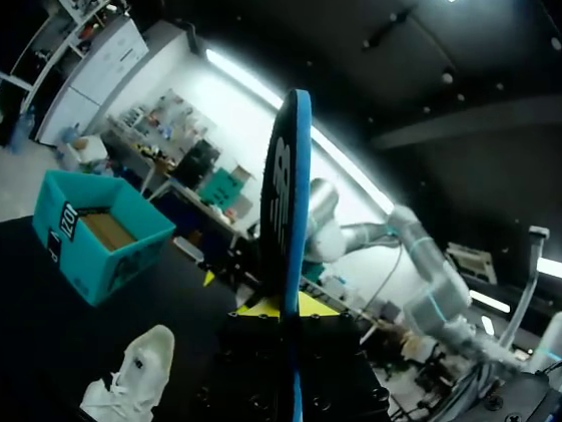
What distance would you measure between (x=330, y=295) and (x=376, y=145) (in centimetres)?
246.6

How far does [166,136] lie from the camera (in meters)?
2.844

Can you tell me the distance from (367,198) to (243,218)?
216.9 centimetres

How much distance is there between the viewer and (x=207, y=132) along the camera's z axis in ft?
9.829

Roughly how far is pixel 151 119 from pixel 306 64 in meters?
2.620

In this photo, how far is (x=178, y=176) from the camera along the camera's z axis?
2461mm

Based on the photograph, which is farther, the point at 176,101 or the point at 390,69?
the point at 176,101

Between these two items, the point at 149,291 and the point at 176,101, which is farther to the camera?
the point at 176,101

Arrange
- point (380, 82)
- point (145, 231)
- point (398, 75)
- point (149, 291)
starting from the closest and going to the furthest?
1. point (149, 291)
2. point (145, 231)
3. point (398, 75)
4. point (380, 82)

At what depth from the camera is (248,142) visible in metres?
3.129

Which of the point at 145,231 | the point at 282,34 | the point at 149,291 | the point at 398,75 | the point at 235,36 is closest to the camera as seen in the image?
the point at 149,291

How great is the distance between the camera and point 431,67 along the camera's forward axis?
1.382 meters

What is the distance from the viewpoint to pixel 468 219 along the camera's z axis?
274.7cm

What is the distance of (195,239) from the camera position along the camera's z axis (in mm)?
2598

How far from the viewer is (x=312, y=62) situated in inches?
103.89

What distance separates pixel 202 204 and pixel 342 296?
254.8 centimetres

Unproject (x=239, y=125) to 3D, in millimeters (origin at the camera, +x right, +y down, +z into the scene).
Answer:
(-654, -1334, 3097)

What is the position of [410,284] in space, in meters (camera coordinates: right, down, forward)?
(2.834, 1.619, 3.843)

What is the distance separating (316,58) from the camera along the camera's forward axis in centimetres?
249.0

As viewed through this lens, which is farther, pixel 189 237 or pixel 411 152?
pixel 411 152

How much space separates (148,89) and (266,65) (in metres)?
2.080

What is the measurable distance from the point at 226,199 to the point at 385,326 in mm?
3642

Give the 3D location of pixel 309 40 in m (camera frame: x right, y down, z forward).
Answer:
(0.353, -2.371, 2.223)
